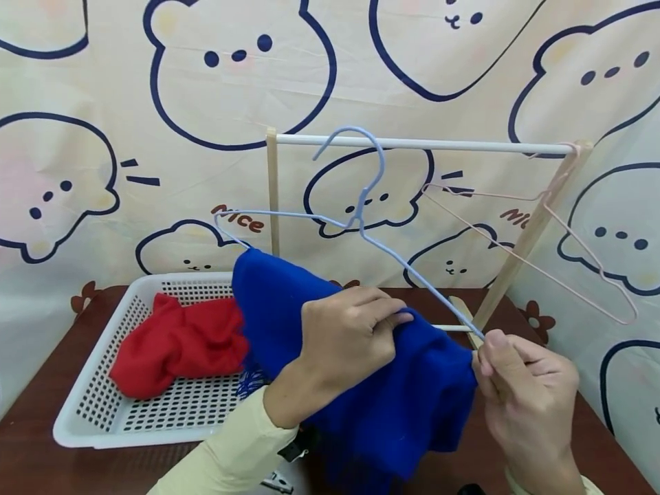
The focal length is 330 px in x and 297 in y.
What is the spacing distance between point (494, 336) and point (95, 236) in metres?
0.739

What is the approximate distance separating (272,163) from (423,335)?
0.292 metres

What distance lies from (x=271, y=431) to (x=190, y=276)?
0.490m

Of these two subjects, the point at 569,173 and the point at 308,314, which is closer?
the point at 308,314

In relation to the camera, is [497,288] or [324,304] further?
[497,288]

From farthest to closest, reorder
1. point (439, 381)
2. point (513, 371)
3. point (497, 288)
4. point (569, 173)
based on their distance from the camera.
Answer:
point (497, 288) → point (569, 173) → point (439, 381) → point (513, 371)

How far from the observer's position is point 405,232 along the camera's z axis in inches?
29.29

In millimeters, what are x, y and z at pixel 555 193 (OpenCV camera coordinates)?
(336, -90, 504)

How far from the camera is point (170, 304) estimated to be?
2.023 ft

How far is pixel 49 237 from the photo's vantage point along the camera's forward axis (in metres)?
0.546

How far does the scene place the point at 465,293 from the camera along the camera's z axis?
2.815 feet

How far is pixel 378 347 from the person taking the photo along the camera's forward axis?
0.291 m

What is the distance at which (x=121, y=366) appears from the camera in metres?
0.507

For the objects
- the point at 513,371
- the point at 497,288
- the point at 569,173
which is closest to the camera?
the point at 513,371

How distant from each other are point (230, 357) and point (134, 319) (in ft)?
0.670

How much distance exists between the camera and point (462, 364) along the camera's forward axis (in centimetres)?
31.0

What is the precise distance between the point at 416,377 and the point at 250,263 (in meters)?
0.229

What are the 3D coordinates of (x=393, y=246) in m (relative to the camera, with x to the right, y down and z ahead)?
(0.145, -0.002, 0.758)

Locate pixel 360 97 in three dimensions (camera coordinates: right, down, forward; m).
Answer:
(0.047, -0.260, 0.516)

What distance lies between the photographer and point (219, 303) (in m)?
0.656

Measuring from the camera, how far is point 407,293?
2.766ft

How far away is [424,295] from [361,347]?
2.048ft
